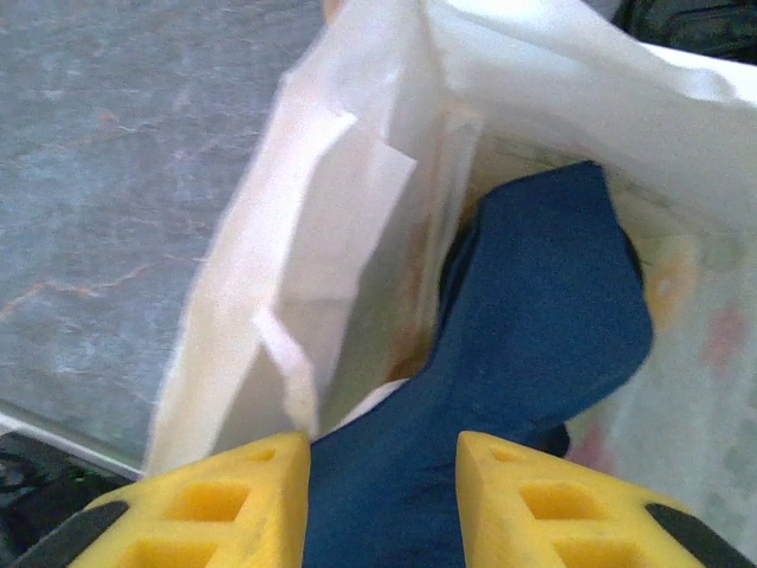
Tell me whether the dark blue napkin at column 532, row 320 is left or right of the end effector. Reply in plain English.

It's right for the dark blue napkin at column 532, row 320.

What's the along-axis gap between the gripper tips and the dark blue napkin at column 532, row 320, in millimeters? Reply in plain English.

That'd be 77 millimetres.

